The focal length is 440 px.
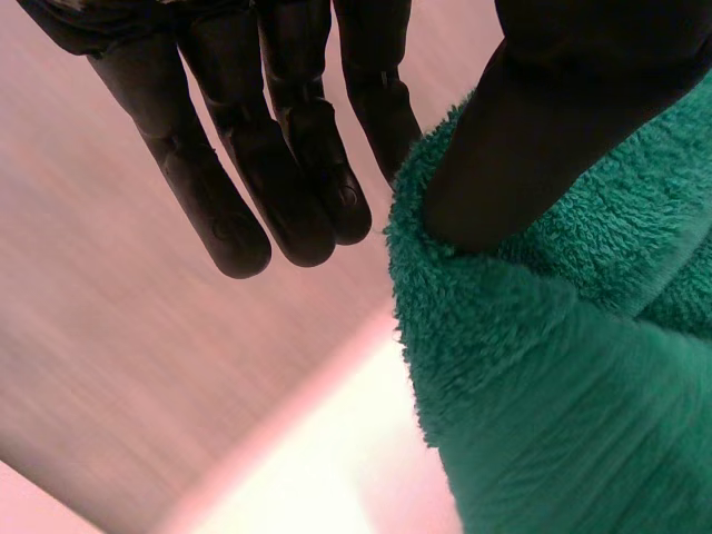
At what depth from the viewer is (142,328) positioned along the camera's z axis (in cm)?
56.3

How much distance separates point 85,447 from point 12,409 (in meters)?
0.10

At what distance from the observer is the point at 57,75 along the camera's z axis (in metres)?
0.48

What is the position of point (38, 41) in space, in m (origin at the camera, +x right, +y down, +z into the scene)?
(-0.347, -0.250, 0.473)

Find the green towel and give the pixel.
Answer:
(556, 368)

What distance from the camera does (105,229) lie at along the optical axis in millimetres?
527

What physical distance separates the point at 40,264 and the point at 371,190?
43.3 centimetres

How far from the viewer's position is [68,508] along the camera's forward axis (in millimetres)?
530

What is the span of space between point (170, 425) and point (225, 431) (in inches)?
3.16

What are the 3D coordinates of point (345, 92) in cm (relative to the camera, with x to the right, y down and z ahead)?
(-1.6, -24.9, 61.0)

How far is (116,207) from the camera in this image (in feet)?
1.73

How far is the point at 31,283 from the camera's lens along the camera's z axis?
508 mm

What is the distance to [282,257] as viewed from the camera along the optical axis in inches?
24.28

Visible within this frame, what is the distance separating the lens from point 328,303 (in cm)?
65.2

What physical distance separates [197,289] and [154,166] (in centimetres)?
16.5
